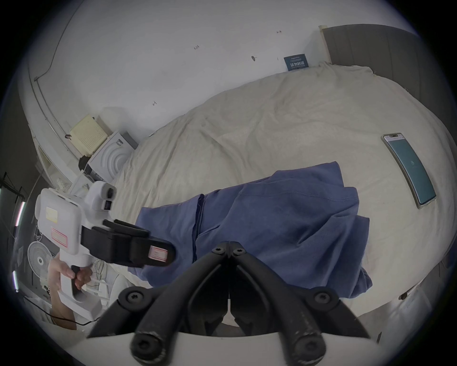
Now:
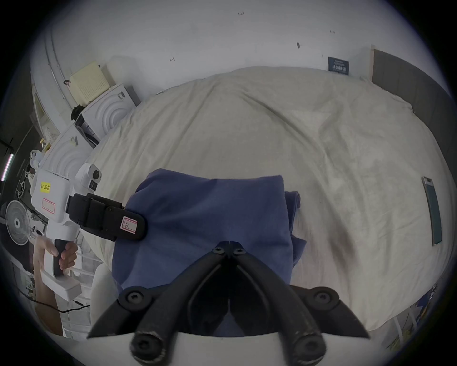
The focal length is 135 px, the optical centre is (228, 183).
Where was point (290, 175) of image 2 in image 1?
[216, 186]
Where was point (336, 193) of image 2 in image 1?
hidden
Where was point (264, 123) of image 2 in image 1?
[208, 151]
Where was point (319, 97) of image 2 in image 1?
[259, 108]
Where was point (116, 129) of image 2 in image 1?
[121, 173]
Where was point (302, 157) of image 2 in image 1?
[226, 171]
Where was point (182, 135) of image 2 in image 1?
[162, 173]
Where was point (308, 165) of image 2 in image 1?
[229, 175]
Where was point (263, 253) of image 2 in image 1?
[182, 234]
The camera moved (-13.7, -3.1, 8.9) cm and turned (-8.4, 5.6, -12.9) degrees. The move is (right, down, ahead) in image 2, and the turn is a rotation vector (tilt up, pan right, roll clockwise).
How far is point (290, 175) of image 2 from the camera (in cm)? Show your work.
Same point in image 1: (216, 186)
Lens distortion: too large to triangulate
Estimated depth ≈ 18.0 cm
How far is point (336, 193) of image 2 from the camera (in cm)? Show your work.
Same point in image 1: hidden, so can't triangulate
Estimated depth ≈ 14.5 cm
